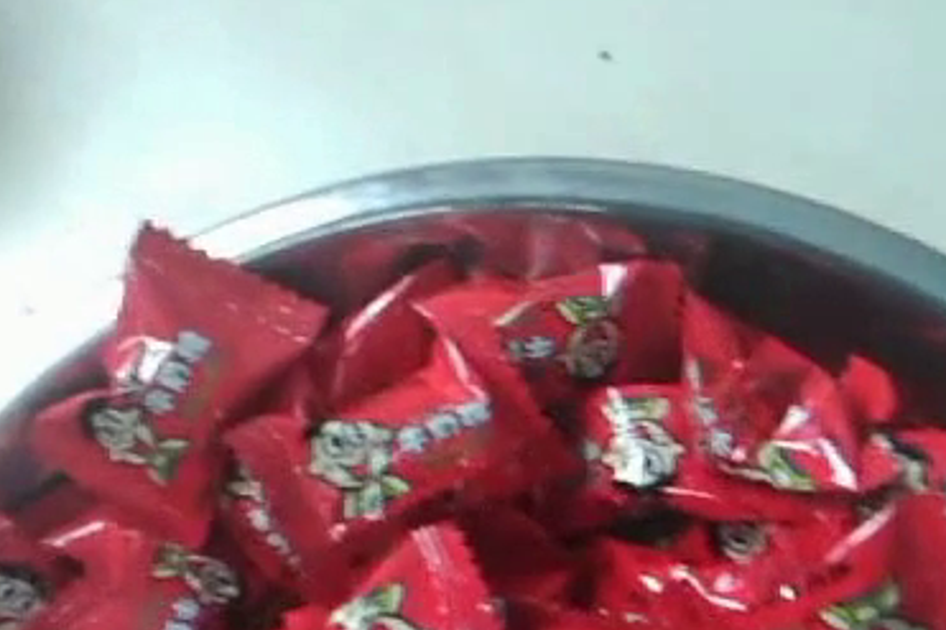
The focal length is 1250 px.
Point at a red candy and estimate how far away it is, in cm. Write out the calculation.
Pixel: (207, 335)
Endpoints: (109, 498), (236, 268)
Size in pixels = sqrt((236 - 109)**2 + (498 - 268)**2) = 263 px
True size ~ 4.2 cm
Depth = focal length * true size / size in pixels = 1250 * 4.2 / 263 = 20.0 cm
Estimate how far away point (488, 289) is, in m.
0.19
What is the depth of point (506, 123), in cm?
23.6
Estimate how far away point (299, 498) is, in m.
0.18
